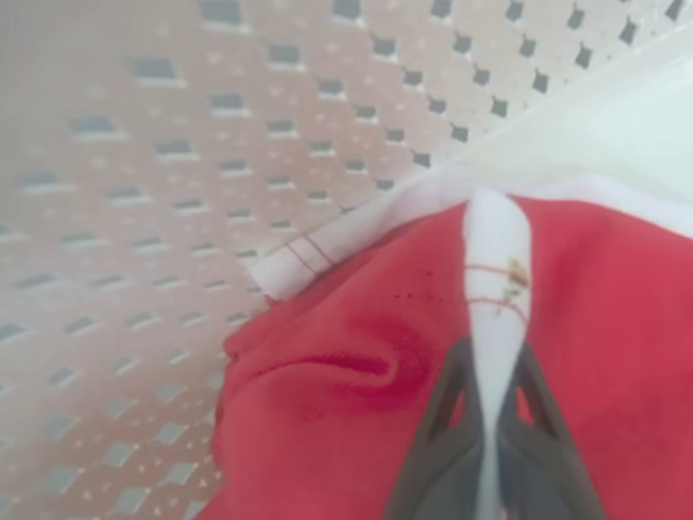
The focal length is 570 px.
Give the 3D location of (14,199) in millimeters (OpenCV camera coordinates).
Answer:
(-61, -11, 127)

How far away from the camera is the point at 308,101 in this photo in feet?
0.42

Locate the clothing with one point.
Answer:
(690, 412)

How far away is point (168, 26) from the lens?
0.11m

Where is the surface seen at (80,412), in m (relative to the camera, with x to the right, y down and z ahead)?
(-0.071, 0.042, 0.176)

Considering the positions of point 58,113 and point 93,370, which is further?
point 93,370

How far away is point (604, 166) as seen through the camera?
0.538 feet

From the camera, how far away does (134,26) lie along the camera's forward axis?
0.348ft

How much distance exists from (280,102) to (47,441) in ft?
0.36

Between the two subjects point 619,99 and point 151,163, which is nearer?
point 151,163

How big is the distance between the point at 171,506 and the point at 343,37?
14.7 centimetres

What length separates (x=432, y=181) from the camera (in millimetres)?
178

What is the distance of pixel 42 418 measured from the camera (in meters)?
0.17

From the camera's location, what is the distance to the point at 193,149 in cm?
12.9

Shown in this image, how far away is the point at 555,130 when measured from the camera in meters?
0.17

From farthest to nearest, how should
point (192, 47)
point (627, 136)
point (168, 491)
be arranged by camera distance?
point (168, 491) > point (627, 136) > point (192, 47)

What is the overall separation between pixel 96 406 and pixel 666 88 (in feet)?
0.63
